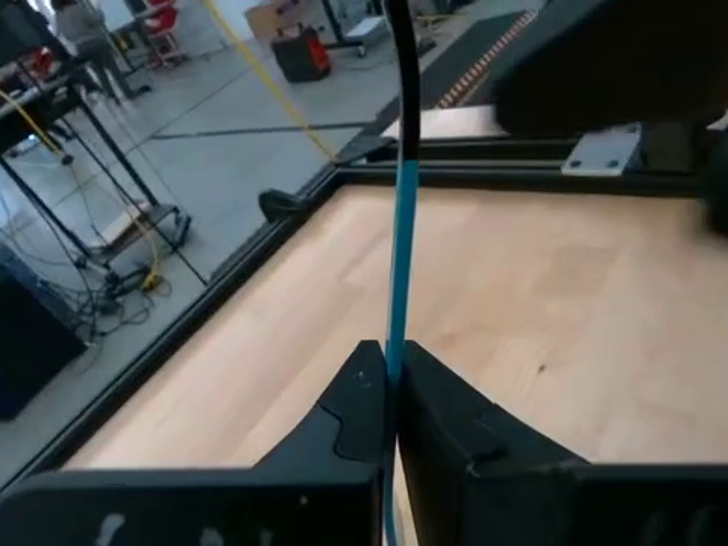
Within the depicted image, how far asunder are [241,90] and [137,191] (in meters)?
2.267

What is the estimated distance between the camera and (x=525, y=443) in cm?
6.1

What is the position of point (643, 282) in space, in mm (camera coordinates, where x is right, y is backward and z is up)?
(195, -347, -7)

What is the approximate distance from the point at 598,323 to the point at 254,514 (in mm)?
343

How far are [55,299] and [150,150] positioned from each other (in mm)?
2547

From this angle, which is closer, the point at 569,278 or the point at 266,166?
the point at 569,278

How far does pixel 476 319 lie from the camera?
1.241 feet

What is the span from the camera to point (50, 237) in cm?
305.4

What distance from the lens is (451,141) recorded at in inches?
22.63

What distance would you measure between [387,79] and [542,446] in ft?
12.446

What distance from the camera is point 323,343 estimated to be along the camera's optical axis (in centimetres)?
42.1

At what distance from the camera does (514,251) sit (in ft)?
1.383

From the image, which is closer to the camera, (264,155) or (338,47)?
(264,155)

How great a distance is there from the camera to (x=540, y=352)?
335 millimetres

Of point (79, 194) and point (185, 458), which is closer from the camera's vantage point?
point (185, 458)

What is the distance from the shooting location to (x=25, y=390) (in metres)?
2.148

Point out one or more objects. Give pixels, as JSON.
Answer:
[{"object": "spoon", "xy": [398, 228]}]

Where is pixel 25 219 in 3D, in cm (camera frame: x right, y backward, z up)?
(-230.7, -324.1, 36.7)
